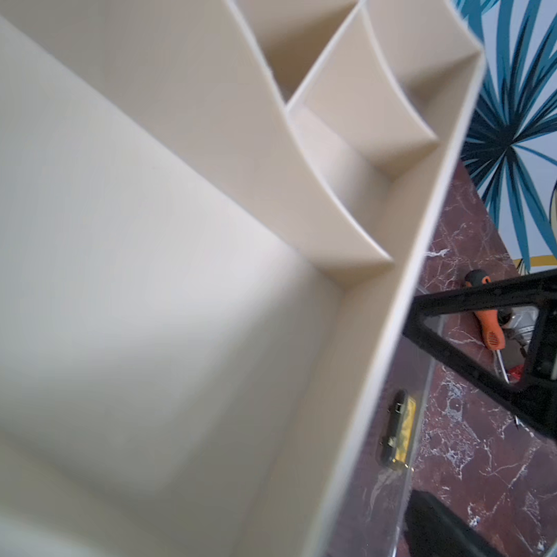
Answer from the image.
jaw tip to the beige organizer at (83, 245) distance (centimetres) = 8
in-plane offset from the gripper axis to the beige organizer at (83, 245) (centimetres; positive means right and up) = (-4, 6)
